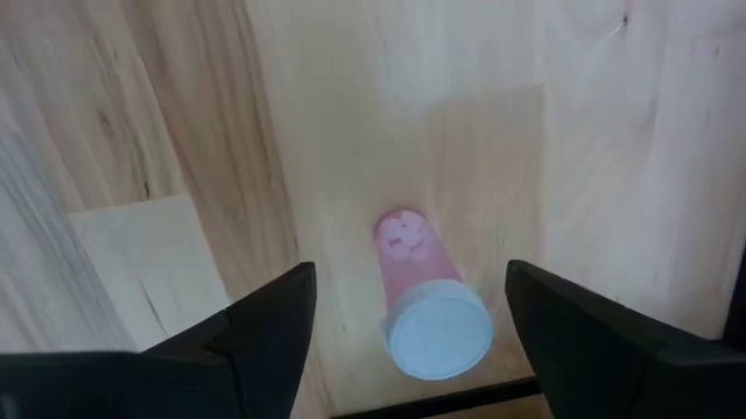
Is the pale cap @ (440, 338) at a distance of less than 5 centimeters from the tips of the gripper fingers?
yes

